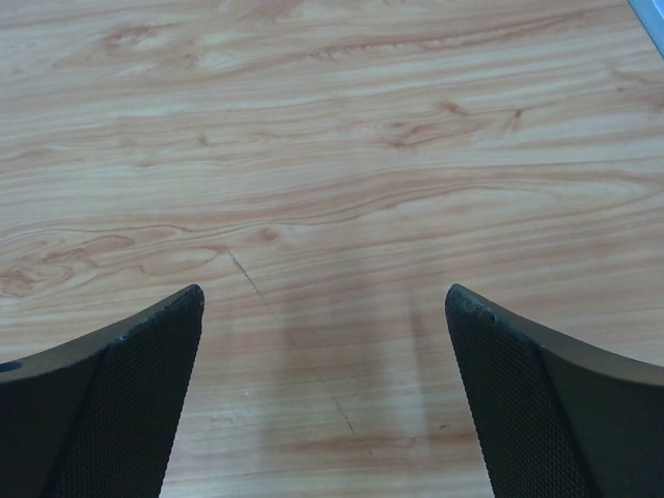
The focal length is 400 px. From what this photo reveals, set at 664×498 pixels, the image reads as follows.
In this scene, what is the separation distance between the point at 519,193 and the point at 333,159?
0.108 m

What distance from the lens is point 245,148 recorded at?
25.2 centimetres

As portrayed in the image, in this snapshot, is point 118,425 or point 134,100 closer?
point 118,425

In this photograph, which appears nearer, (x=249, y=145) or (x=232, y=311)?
(x=232, y=311)

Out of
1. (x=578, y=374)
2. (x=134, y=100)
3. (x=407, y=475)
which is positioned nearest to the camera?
(x=578, y=374)

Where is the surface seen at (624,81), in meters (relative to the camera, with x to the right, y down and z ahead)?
(0.188, -0.105, 0.252)

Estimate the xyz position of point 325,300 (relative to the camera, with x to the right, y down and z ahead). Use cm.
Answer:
(-0.1, 2.7, 20.8)

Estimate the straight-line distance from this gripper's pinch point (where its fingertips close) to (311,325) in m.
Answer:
0.058

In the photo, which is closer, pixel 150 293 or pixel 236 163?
pixel 150 293

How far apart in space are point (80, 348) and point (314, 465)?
12.4 centimetres

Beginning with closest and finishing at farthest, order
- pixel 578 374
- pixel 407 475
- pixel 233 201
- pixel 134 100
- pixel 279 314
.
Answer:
1. pixel 578 374
2. pixel 407 475
3. pixel 279 314
4. pixel 233 201
5. pixel 134 100

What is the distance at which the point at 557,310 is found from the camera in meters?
0.197

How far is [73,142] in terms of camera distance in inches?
10.42

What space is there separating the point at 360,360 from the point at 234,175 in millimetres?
131

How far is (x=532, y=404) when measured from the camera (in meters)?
0.090

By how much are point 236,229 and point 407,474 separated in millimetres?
150

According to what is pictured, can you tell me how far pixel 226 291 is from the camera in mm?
215

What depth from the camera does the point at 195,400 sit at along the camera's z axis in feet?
0.632

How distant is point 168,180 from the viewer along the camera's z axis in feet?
0.809

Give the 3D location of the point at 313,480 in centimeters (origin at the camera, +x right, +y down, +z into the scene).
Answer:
(-0.6, 10.3, 17.5)

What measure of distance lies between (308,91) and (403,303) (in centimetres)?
15.5

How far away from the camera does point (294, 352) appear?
0.199 metres

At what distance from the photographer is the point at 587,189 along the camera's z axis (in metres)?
0.223

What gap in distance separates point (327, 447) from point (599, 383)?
0.138 m

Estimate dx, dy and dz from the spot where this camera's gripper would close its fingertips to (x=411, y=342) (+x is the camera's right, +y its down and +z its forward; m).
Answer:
(0.042, 0.026, 0.047)

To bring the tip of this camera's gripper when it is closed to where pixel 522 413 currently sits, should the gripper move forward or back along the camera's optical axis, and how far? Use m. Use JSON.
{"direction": "back", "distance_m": 0.054}

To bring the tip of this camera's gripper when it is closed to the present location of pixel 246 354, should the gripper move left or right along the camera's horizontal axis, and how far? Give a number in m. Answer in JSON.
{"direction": "left", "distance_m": 0.039}
